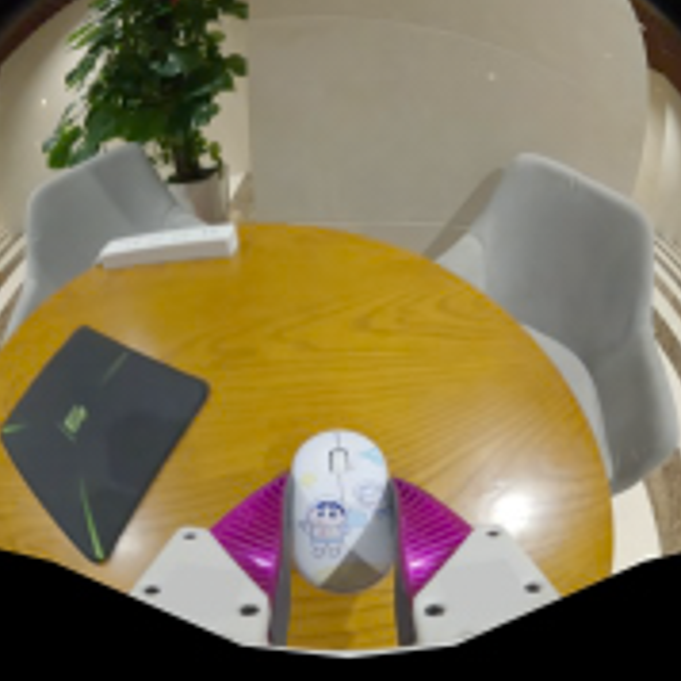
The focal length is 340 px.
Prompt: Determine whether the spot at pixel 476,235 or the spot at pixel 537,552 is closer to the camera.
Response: the spot at pixel 537,552

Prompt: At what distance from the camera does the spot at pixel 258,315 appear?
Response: approximately 35.6 cm

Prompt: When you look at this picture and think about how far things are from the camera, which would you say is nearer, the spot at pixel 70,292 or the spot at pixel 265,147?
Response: the spot at pixel 70,292

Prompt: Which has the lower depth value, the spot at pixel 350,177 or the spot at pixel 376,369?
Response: the spot at pixel 376,369

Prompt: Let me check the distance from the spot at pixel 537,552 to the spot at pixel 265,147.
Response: approximately 93.6 cm

